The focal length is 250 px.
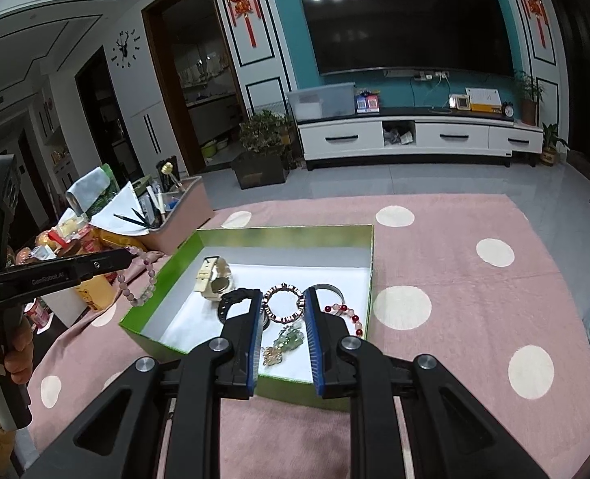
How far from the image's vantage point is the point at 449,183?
4.426 ft

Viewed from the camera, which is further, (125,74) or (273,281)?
(125,74)

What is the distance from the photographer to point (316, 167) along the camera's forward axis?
1.89 meters

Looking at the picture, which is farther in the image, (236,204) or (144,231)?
(236,204)

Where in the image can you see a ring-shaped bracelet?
(283,303)

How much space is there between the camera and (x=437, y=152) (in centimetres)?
150.7

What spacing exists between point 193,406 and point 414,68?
2090 mm

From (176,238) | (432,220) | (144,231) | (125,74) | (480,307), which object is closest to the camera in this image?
(480,307)

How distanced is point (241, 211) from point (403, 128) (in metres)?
1.57

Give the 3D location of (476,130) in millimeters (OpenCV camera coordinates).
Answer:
(1293, -757, 1301)

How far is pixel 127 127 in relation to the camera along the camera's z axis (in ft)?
7.75

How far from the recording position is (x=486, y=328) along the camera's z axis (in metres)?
0.21

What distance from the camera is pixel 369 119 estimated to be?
4.962ft

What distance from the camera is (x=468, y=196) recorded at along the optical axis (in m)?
0.42

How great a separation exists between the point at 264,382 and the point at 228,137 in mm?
3822

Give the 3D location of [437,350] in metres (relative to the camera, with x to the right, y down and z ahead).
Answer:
(0.152, 0.119, 0.217)

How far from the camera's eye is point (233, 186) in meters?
1.98

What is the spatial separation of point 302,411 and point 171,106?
2.82 m
